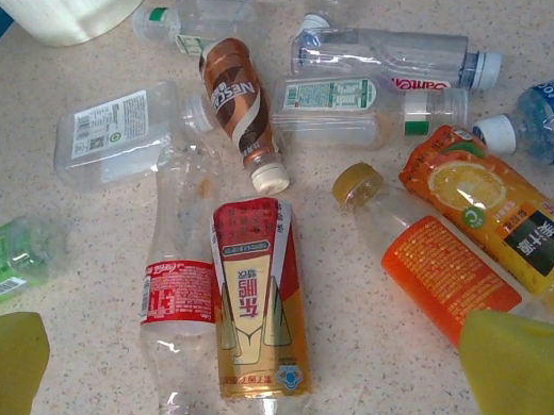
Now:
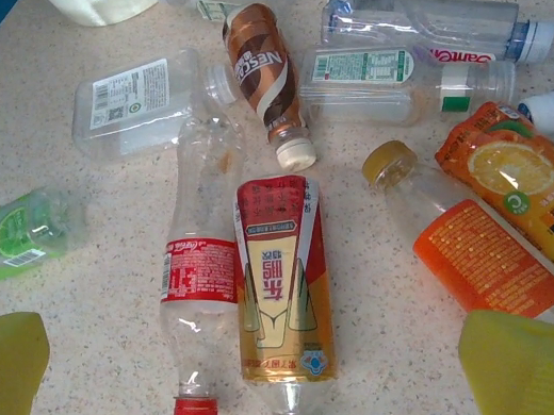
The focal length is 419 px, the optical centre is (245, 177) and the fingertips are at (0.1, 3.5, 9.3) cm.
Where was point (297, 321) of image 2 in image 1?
[272, 336]
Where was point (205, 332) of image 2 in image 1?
[184, 354]
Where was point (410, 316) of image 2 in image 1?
[382, 330]
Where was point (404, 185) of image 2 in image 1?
[372, 205]
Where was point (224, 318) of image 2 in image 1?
[203, 339]
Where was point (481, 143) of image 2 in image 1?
[438, 163]
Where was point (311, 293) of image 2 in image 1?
[285, 309]
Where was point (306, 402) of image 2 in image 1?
out of view
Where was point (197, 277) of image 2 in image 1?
[176, 298]
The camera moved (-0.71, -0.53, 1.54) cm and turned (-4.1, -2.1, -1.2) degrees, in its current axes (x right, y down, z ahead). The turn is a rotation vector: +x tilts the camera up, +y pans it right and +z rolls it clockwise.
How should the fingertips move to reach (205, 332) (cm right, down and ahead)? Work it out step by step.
Same point in image 1: (184, 354)
Lens distortion: small
With the camera's turn undone = (184, 354) rotated by (4.1, 2.1, 1.2) degrees = (198, 318)
Disparity in y = 318 - 332 = -14 px
Pixels from centre = 318 - 177 = 141 px
Depth = (focal length × move down - pixels from centre × move ahead) / disparity = (419 × (-0.53) - 141 × 1.54) / (-14) = (-222.07 - 217.14) / (-14) = -439.21 / (-14) = 31.4 cm
Right of the camera = (x - centre x) × depth / focal length = (205 - 245) × 31.4 / 419 = -3.0 cm
Down from the camera = (y - centre y) × depth / focal length = (332 - 177) × 31.4 / 419 = 11.6 cm
From the fingertips = (right, down, depth) - fingertips = (-3.0, 11.6, 31.4) - (0.1, 3.5, 9.3) = (-3.1, 8.1, 22.1) cm
Between the fingers? no
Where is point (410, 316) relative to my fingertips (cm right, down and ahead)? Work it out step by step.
Same point in image 1: (382, 330)
Lens distortion: small
With the camera's turn undone = (382, 330) rotated by (4.1, 2.1, 1.2) degrees = (393, 301)
Disparity in x = 393 - 410 = -17 px
Pixels from centre = 393 - 245 = 148 px
Depth = (focal length × move right - pixels from centre × move ahead) / disparity = (419 × (-0.71) - 148 × 1.54) / (-17) = (-297.49 - 227.92) / (-17) = -525.41 / (-17) = 30.9 cm
Right of the camera ≈ 12.3 cm
Down from the camera ≈ 10.4 cm
From the fingertips = (right, down, depth) - fingertips = (12.3, 10.4, 30.9) - (0.1, 3.5, 9.3) = (12.2, 6.9, 21.6) cm
Between the fingers? no
